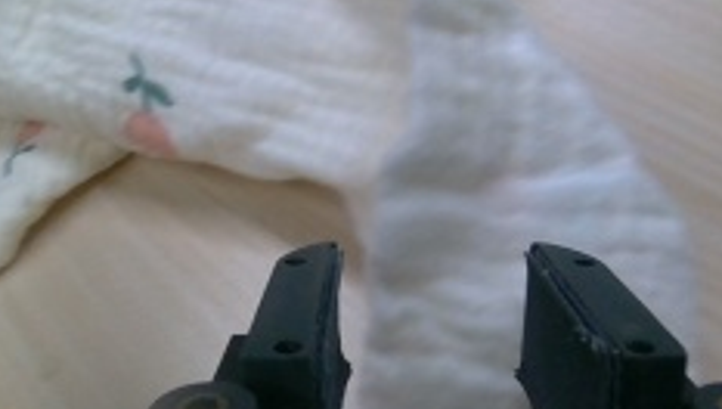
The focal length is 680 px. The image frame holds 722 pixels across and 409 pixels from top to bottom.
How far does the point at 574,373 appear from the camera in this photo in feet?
0.26

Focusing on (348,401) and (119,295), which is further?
(119,295)

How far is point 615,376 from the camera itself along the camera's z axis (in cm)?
6.9

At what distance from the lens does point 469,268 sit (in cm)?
13.1

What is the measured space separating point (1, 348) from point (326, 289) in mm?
118

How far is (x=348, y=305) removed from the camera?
0.16m

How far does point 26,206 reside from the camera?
192mm

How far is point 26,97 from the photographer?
0.658 ft

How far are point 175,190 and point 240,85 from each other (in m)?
0.04

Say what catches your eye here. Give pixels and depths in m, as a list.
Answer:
- cloth [494,196]: 0.138 m

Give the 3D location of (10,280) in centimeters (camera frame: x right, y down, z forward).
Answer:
(-9.5, 2.1, 18.2)

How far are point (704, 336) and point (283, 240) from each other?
0.329 feet

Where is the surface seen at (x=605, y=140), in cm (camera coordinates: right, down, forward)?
(5.7, -1.4, 15.6)

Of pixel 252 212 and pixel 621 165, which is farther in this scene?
pixel 252 212

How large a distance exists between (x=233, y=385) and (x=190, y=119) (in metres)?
0.12

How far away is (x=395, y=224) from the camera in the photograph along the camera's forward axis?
0.14 metres

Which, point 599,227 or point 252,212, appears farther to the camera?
point 252,212

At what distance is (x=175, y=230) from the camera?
0.18m
